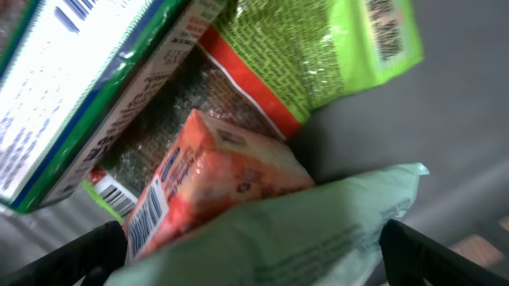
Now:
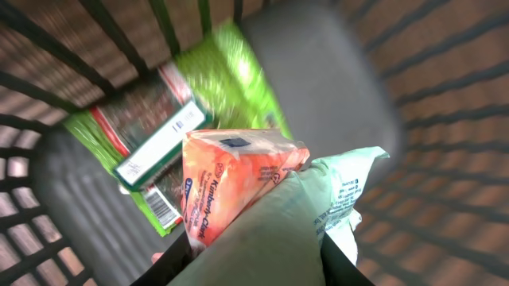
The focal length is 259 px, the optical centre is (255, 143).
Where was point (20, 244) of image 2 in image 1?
out of view
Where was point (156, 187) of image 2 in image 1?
[106, 175]
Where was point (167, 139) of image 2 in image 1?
[55, 65]
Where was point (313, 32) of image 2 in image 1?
out of view
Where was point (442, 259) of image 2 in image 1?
out of view
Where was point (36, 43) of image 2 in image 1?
out of view
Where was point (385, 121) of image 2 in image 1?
out of view
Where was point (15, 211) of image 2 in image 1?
out of view
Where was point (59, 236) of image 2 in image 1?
out of view
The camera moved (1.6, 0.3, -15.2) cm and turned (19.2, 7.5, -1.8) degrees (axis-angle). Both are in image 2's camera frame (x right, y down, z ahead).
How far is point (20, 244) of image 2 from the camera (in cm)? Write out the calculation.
In image 1: out of view, so can't triangulate
Depth ≈ 19.2 cm
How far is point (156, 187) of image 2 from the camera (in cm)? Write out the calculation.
In image 1: (106, 175)
Lens distortion: small
Without the rotation = (106, 175) rotated by (-19.2, -7.5, 1.8) degrees = (34, 273)
Shift in x = 34 − 156 = -122 px
Pixels from centre = 34 − 255 = -221 px
Depth = (focal length × move right − pixels from centre × move ahead) ÷ shift = (259 × 1.6 − (-221) × (-15.2)) ÷ (-122) = (414.4 − 3359.2) ÷ (-122) = -2944.8 ÷ (-122) = 24.1 cm
